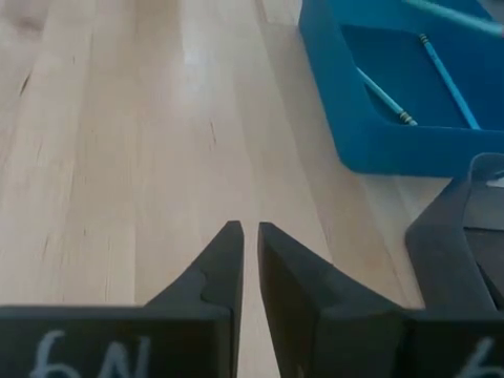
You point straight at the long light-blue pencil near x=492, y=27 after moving 27.3 cm right and 8.7 cm up.
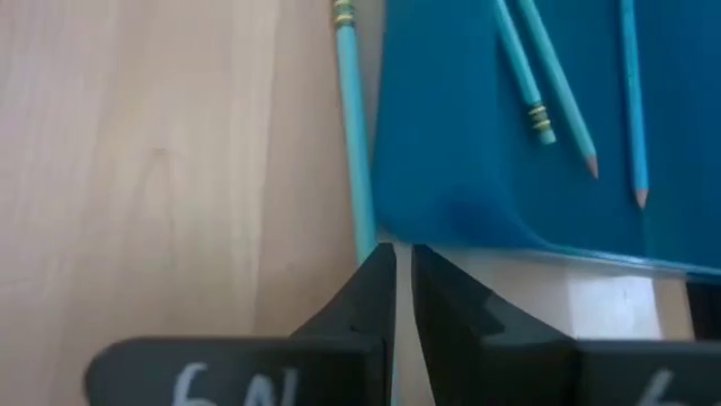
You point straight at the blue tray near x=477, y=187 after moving 1.7 cm right and 2.9 cm up.
